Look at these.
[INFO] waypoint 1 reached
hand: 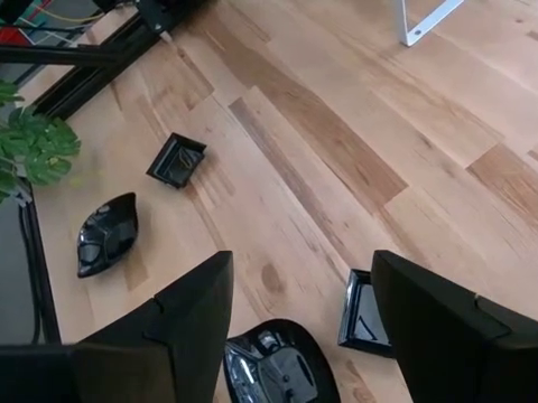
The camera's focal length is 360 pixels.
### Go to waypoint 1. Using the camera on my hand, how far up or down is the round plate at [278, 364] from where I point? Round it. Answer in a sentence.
It's 17 centimeters down.

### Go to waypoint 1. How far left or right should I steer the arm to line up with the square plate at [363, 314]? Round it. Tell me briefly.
6 centimeters right.

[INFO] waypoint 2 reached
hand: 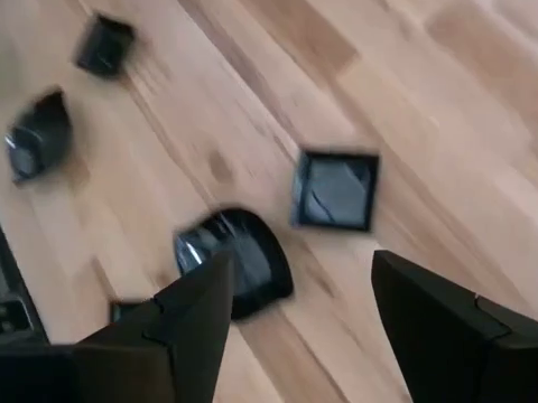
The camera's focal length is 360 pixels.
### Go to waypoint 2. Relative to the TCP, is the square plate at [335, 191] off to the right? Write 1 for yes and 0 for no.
1

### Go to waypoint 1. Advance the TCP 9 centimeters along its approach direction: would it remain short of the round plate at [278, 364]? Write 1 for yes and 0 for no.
1

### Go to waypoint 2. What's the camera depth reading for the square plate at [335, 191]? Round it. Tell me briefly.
About 28 centimeters.

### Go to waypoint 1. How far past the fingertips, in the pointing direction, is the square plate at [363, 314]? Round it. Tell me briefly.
About 15 centimeters.

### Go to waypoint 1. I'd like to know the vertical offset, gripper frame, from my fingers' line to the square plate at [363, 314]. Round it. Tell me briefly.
13 centimeters down in the tool frame.

